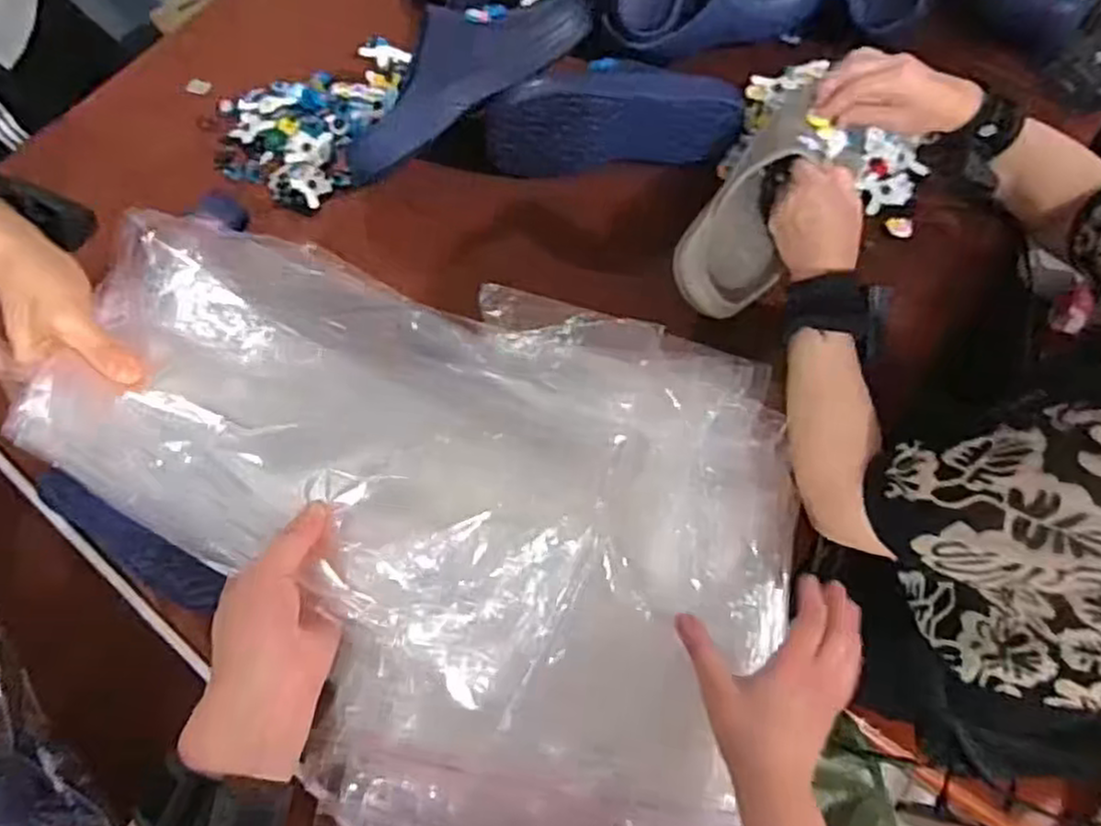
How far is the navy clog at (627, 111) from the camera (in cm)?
79.6
